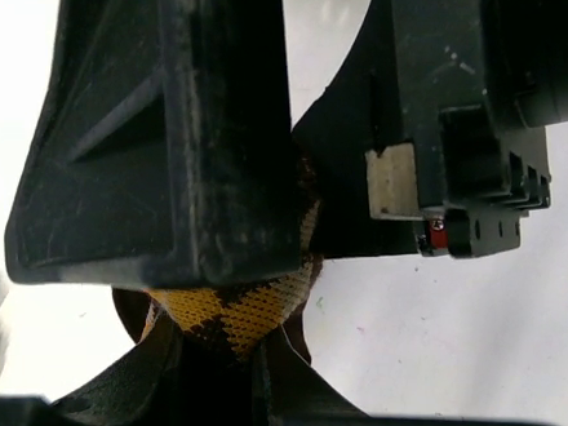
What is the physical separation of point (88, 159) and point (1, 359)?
31.7cm

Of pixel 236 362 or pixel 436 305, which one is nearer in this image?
pixel 236 362

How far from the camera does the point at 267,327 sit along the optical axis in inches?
4.37

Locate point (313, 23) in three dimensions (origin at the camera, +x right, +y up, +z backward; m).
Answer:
(0.021, 0.140, -0.389)

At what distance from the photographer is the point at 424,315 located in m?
0.309

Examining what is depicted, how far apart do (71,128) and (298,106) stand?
0.289 metres

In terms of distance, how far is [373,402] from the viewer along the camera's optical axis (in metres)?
0.296

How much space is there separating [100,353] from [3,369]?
7.4cm

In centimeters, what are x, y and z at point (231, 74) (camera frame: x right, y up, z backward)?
(-0.6, 1.6, -6.0)

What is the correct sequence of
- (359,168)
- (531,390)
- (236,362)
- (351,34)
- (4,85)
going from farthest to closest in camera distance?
1. (4,85)
2. (351,34)
3. (531,390)
4. (359,168)
5. (236,362)

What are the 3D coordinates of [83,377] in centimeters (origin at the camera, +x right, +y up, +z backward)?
(-13.5, -11.0, -32.3)

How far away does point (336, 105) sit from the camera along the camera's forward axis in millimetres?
153

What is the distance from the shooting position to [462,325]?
305 millimetres

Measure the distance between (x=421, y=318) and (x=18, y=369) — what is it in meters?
0.272

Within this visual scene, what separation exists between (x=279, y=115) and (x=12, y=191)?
1.229ft

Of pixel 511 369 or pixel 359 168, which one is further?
pixel 511 369

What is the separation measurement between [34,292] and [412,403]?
0.267 metres

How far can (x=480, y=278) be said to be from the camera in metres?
0.313

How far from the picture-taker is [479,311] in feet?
1.004

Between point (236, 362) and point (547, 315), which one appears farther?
point (547, 315)

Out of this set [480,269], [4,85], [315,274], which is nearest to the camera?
[315,274]

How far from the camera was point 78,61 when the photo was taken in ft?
0.293

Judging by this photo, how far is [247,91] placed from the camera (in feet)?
0.202
